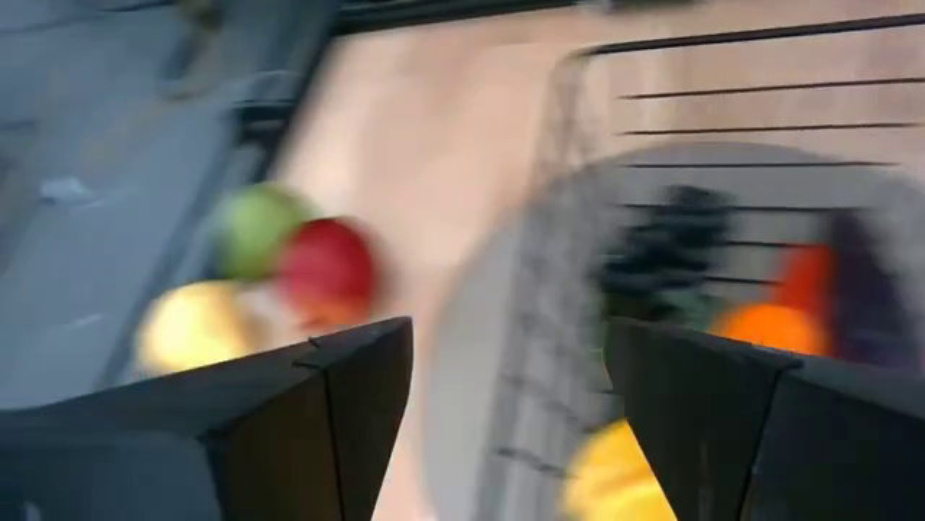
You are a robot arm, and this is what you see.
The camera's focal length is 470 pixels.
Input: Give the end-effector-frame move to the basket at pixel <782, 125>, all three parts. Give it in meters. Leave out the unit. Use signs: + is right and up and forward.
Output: [0.262, 0.033, 0.324]
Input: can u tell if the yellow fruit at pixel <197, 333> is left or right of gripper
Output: left
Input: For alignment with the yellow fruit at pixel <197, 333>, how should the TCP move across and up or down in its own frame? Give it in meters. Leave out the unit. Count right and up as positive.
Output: [-0.225, -0.120]
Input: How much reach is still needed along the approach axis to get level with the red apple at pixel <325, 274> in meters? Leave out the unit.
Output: 0.234
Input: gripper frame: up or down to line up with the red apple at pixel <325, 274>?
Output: down
